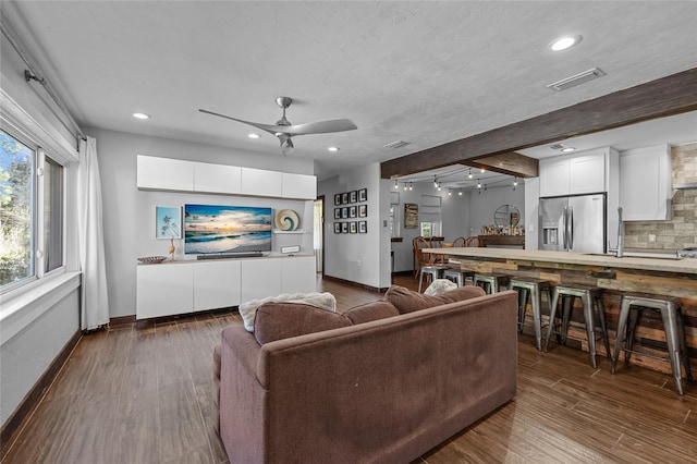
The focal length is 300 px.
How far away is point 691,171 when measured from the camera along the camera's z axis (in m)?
4.49

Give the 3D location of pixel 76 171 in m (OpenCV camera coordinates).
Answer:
(-3.08, -0.68, 3.45)

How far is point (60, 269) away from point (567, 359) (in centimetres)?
512

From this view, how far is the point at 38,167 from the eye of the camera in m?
2.74

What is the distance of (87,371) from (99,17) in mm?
2697

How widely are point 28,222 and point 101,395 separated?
1.61 meters

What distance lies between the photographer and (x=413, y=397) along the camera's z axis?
1497 mm

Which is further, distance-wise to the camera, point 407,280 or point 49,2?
point 407,280

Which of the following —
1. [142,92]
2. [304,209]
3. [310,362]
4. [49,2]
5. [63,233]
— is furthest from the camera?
[304,209]

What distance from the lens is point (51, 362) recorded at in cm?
253

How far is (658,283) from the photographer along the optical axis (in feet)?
8.51

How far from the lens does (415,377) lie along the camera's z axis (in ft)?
4.91

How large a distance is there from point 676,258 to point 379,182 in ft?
13.2

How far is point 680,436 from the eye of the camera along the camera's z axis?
1778 millimetres

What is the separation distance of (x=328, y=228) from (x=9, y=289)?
18.6 ft

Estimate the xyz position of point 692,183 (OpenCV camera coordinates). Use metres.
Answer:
(4.85, -0.68, 4.30)

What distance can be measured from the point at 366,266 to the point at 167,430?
14.8 feet

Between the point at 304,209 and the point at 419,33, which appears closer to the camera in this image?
the point at 419,33

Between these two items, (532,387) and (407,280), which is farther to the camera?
(407,280)

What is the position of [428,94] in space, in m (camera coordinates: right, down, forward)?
(0.76, -1.30, 2.88)

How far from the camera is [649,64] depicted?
7.77 ft

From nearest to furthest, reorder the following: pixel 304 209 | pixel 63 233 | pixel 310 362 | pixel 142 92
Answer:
pixel 310 362 → pixel 142 92 → pixel 63 233 → pixel 304 209

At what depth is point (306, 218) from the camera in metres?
5.37
